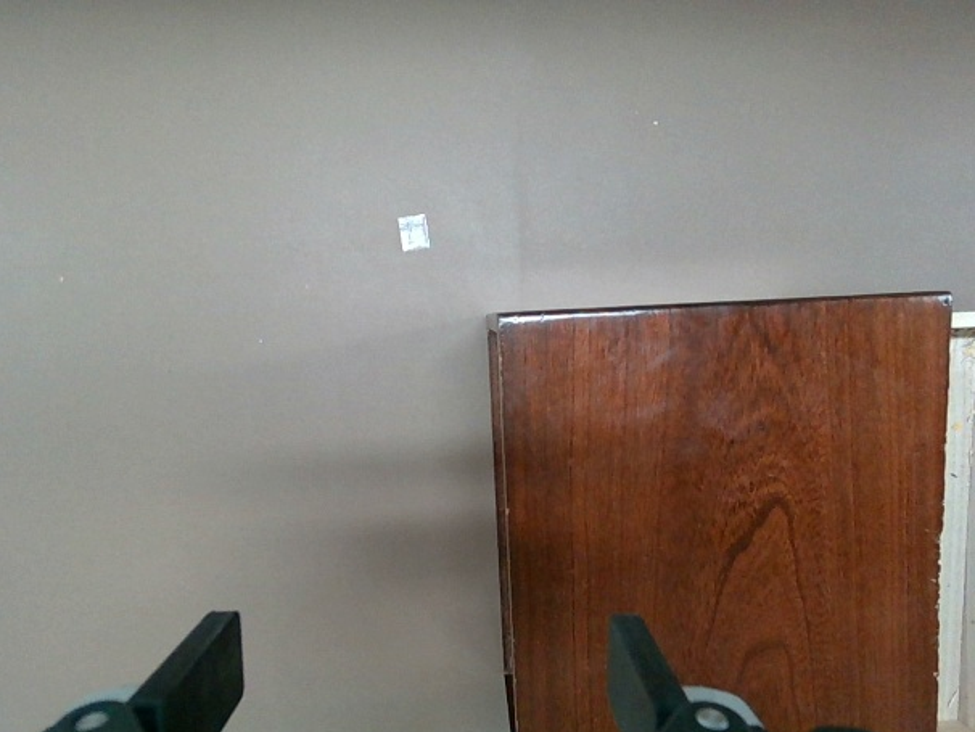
The left/right displacement of the small pale scrap relative to the tool tip is 33 mm left.
To aim directly at the small pale scrap, the end effector must shift, in its own camera frame, up.
The remaining forward travel before the fingers are even with the small pale scrap is 396 mm.
